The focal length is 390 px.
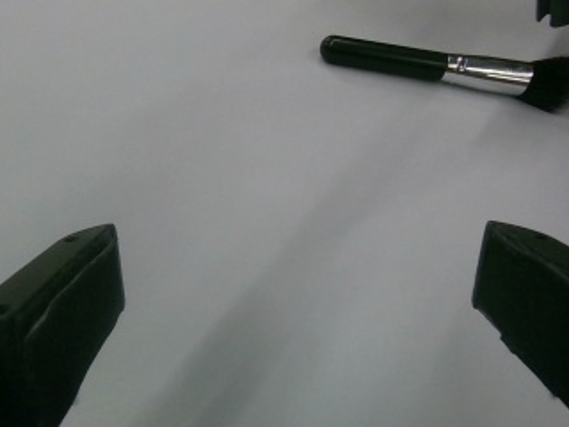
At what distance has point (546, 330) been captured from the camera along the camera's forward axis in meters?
0.077

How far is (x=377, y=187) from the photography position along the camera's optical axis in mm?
203

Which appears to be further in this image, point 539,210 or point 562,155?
point 562,155

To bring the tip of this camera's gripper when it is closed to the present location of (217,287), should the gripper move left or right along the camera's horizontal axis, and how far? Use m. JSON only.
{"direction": "left", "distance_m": 0.031}

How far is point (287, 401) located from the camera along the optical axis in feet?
0.468

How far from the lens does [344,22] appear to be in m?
0.284

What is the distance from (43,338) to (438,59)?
0.257 m

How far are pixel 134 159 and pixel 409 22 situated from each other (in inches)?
8.96

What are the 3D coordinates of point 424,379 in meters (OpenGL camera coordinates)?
(0.054, -0.065, -0.153)

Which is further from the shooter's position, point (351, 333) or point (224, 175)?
point (224, 175)

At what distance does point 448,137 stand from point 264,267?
0.450 feet

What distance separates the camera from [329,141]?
217 mm

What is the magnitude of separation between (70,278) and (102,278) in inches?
0.42

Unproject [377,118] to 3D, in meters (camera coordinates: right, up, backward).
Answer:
(0.055, 0.056, -0.231)

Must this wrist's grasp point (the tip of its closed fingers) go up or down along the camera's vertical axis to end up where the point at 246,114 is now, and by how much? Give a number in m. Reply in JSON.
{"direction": "up", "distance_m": 0.064}

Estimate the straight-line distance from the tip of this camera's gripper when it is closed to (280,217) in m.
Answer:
0.072

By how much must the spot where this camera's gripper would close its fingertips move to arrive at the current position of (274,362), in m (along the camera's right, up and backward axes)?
(-0.006, -0.050, -0.036)

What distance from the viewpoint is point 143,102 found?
217 millimetres

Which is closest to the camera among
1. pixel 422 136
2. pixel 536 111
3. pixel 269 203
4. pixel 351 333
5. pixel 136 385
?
pixel 136 385

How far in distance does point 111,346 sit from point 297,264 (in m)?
0.083

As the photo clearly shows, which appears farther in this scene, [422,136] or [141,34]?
[141,34]

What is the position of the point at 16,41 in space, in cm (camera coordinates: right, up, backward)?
(-17.2, 11.0, -23.5)

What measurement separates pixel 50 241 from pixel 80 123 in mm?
73

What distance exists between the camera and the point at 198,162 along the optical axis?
198 mm

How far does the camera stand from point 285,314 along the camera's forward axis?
0.161 m

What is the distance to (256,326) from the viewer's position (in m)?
0.156

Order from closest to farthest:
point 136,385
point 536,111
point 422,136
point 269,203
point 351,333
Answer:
point 136,385 → point 351,333 → point 269,203 → point 422,136 → point 536,111
